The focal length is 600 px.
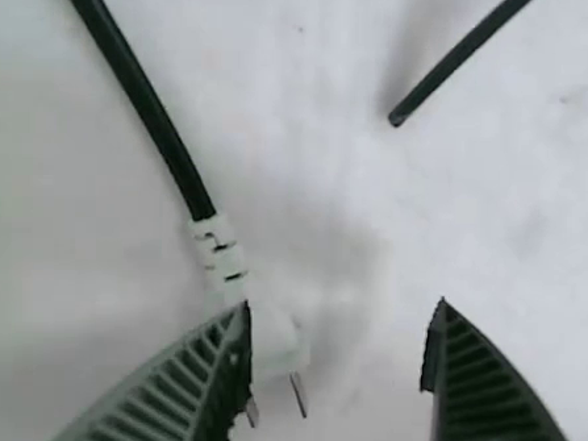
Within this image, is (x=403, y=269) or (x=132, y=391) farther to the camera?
(x=403, y=269)

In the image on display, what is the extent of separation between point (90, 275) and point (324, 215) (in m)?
0.059

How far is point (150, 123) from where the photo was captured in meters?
0.123

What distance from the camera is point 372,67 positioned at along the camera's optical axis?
0.408 feet

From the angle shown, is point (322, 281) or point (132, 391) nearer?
point (132, 391)

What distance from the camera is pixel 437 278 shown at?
0.494 ft

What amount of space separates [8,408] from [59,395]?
0.015m

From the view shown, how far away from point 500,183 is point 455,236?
0.016m

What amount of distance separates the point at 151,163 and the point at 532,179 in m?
0.086

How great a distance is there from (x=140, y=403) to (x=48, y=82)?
0.224ft

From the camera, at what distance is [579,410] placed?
0.591 feet

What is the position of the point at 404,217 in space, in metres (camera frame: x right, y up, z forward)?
(0.026, 0.001, 0.142)

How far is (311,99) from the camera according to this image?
0.126 meters

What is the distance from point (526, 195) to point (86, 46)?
102mm

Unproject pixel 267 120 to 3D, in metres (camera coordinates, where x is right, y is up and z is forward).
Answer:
(-0.006, 0.022, 0.128)

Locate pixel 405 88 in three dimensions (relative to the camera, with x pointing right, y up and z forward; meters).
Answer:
(0.024, 0.028, 0.127)

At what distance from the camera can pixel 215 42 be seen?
4.67 inches

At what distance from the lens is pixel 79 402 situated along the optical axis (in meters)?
0.164

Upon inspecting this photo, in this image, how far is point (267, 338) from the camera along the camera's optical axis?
0.155m

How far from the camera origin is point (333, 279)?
0.149m
